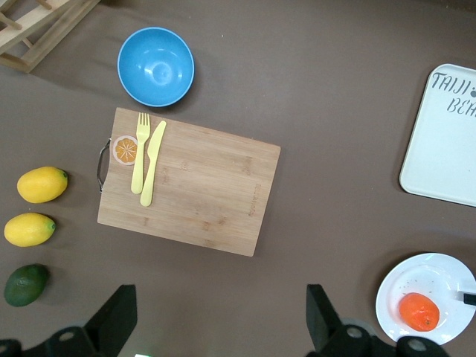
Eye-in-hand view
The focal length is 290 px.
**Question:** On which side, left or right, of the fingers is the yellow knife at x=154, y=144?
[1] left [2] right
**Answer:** [1] left

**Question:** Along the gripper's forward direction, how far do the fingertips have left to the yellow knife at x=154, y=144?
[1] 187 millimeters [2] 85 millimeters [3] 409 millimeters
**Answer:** [3] 409 millimeters

